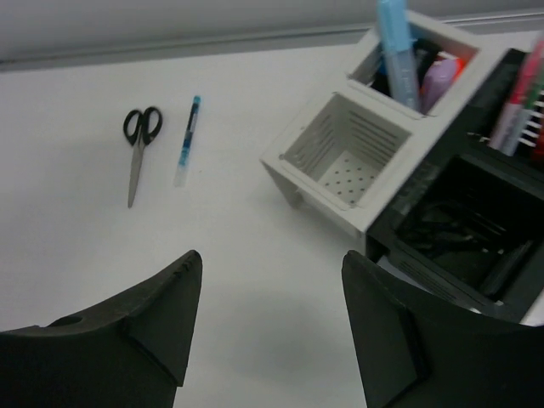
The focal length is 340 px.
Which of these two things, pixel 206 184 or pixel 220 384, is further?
pixel 206 184

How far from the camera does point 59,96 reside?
1.889 ft

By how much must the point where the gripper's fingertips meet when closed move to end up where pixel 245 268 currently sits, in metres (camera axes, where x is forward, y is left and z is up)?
(0.239, 0.034, -0.048)

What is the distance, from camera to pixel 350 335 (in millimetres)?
336

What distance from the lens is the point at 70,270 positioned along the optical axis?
1.477 feet

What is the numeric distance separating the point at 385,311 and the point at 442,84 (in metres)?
0.225

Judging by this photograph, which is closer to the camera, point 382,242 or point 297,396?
point 382,242

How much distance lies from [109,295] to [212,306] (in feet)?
0.478

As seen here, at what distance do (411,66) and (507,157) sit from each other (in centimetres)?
11.1

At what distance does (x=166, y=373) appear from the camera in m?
0.099

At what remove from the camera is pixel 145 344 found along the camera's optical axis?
3.29 inches

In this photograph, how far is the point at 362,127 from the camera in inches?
11.99

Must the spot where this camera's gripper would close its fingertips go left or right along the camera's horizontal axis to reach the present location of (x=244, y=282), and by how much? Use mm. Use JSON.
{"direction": "left", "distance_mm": 35}

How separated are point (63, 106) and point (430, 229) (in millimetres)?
602

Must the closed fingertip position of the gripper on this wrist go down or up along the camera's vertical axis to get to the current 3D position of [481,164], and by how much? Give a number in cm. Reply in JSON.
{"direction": "up", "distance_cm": 5.3}

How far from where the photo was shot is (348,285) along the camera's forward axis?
5.39 inches

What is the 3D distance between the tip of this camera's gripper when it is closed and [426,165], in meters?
0.156

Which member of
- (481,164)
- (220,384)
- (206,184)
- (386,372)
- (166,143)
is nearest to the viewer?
(386,372)

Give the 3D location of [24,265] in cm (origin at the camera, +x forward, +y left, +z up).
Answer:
(47.3, 36.1, -8.5)

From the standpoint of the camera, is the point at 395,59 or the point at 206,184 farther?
the point at 206,184

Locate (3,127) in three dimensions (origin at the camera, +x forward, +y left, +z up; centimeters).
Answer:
(58.7, 48.4, 13.9)

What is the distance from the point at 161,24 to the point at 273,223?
0.417 m

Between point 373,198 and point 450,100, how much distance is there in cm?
9.8

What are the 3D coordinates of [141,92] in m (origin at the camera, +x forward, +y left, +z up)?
(0.527, 0.214, 0.181)

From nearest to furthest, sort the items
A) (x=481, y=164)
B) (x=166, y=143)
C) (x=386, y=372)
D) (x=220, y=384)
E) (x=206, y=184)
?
(x=386, y=372) < (x=481, y=164) < (x=220, y=384) < (x=206, y=184) < (x=166, y=143)

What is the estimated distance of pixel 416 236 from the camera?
26.3cm

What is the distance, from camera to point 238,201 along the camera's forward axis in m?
0.419
